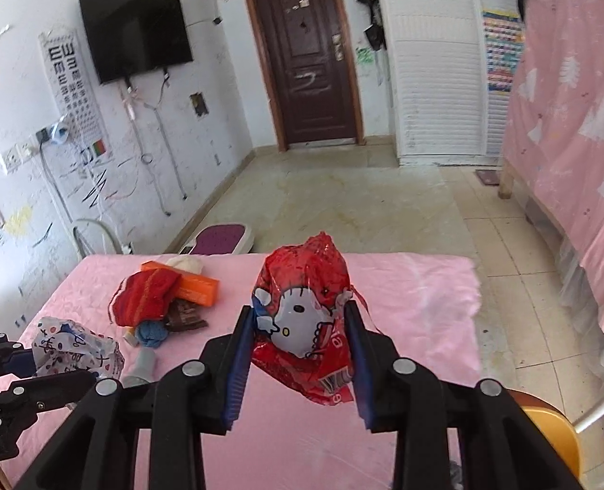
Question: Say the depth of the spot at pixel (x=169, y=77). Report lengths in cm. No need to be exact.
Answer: around 160 centimetres

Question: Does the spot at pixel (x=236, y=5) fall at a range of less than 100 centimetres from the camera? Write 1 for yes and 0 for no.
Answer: 0

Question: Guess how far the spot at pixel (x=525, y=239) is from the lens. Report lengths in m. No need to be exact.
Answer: around 1.31 metres

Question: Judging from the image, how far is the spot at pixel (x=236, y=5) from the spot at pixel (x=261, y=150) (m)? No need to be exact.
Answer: around 1.61 metres

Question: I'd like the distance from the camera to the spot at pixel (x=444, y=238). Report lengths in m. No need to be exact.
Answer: around 1.48 metres

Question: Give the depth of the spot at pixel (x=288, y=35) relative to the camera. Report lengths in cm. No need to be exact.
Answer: around 229 centimetres

